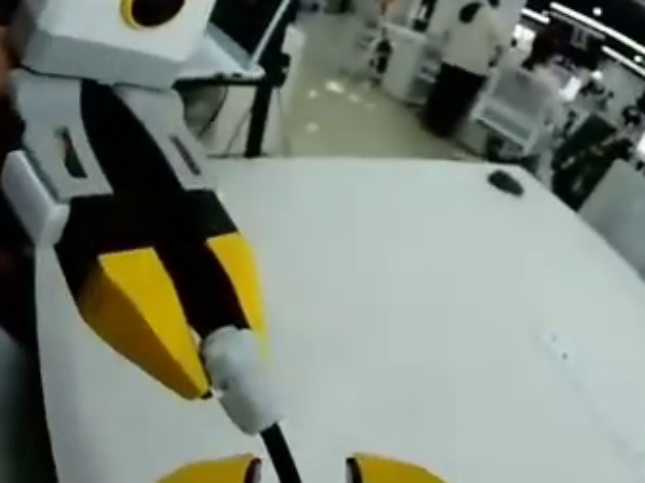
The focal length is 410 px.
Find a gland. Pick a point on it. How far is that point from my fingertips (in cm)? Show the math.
Where the fingertips would meet: at (297, 446), depth ≈ 12.5 cm
Gland: at (244, 387), depth ≈ 11.9 cm
Forward = object depth − fingertip depth = 11.9 − 12.5 = -0.6 cm
Right of the fingertips ≈ -1.7 cm
Down from the fingertips ≈ -2.3 cm
Total distance = √(forward² + right² + down²) = √((-0.6)² + (-1.7)² + (-2.3)²) = 2.9 cm
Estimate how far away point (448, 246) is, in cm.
60.2
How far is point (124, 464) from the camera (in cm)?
26.0
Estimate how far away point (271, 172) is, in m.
0.638
